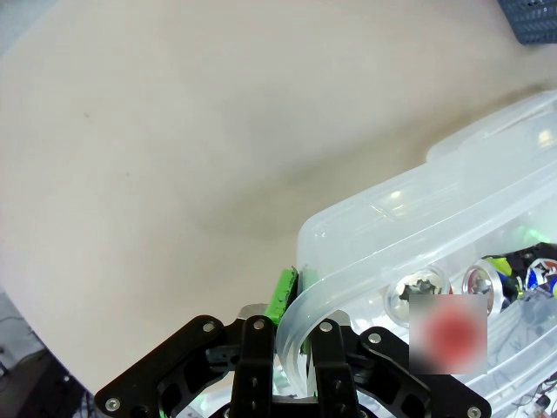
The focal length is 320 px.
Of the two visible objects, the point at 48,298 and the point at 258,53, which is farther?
the point at 48,298

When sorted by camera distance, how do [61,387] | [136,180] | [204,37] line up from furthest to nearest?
[61,387] > [136,180] > [204,37]

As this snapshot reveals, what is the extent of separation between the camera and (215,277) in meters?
0.387

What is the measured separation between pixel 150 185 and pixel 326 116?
21.7cm

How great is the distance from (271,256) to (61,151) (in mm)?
300

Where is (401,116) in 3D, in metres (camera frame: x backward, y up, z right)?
(-0.343, 0.115, 0.146)

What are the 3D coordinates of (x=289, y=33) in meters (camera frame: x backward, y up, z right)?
(-0.310, 0.199, 0.012)

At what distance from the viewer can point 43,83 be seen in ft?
0.976

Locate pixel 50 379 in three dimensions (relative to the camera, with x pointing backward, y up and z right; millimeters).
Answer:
(-1096, -809, -1112)

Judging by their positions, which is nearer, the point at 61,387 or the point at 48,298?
the point at 48,298

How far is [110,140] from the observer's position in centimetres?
32.9

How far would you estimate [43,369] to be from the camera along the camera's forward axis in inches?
43.25

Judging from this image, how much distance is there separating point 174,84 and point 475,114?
377 mm

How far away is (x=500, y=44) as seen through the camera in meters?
0.318

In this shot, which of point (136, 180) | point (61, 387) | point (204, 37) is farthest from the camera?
point (61, 387)

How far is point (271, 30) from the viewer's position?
307 millimetres

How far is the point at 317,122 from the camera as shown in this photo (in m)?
0.340

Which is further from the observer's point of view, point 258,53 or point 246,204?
point 246,204

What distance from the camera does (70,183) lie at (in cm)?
33.8

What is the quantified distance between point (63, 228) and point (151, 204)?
0.140m

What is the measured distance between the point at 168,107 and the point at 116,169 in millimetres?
97

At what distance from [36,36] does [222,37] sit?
26.3 centimetres

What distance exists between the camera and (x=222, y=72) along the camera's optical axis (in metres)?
0.318
